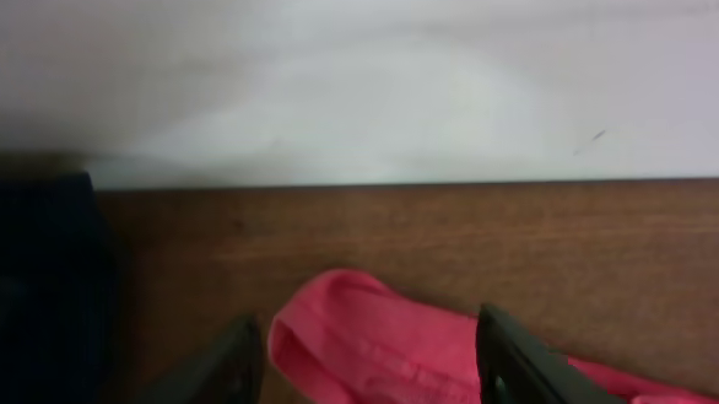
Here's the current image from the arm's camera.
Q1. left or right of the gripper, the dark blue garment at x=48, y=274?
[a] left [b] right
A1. a

